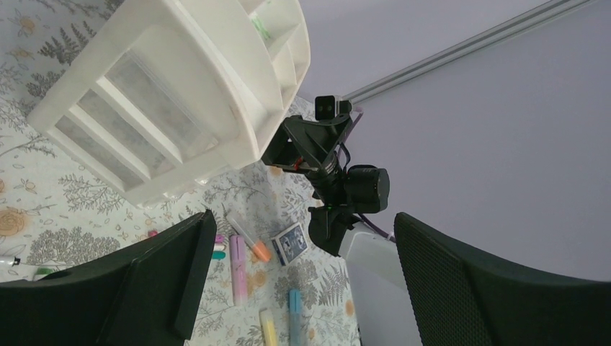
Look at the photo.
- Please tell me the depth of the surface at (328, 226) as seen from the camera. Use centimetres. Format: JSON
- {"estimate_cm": 49.1}
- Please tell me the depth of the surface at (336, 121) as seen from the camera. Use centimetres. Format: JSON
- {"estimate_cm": 44.0}
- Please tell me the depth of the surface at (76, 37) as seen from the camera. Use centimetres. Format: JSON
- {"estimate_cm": 42.1}
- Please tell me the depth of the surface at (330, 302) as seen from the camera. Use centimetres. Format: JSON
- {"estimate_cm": 73.6}
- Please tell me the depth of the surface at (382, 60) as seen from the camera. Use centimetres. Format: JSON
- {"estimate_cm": 79.5}
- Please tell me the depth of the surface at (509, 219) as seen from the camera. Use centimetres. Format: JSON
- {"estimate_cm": 70.7}
